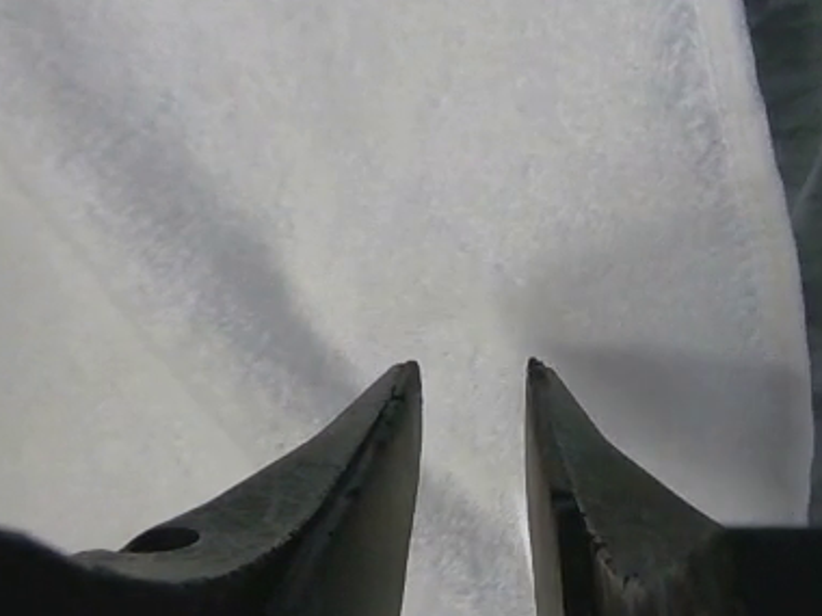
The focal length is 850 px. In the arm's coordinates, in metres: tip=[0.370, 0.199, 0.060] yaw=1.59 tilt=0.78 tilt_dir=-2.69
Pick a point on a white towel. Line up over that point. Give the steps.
White towel: at (219, 94)
Spot straight below the gripper: (533, 346)
Offset right in the image ≈ -0.077 m
Offset up in the image ≈ 0.052 m
Image right, in the arm's axes = (cos(yaw), sin(yaw)) = (cos(1.59), sin(1.59)) = (-0.019, 1.000)
Image up, in the arm's axes = (-sin(yaw), cos(yaw)) = (-1.000, -0.019)
Move = offset right × image right + offset up × image up = -0.077 × (-0.019, 1.000) + 0.052 × (-1.000, -0.019) = (-0.051, -0.078) m
New position = tip + move = (0.370, 0.199) + (-0.051, -0.078) = (0.319, 0.121) m
Distance to move = √((-0.051)² + (-0.078)²) = 0.093 m
Already lined up (within 0.02 m)? 0.093 ≥ 0.02, so no
